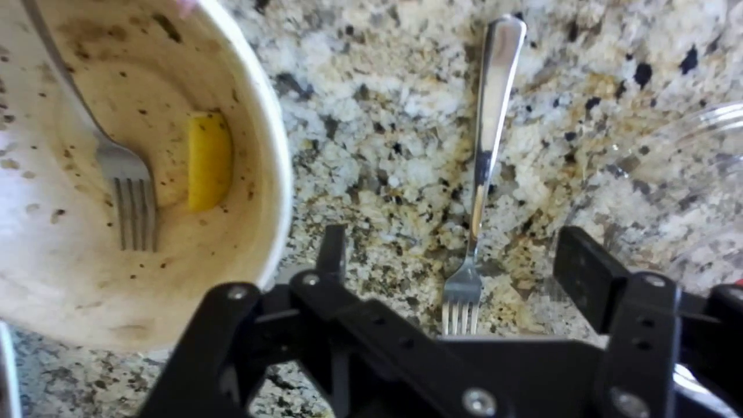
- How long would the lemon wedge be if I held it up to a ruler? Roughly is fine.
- 6 centimetres
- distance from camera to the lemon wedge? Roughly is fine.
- 23 centimetres
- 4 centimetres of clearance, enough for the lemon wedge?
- Yes
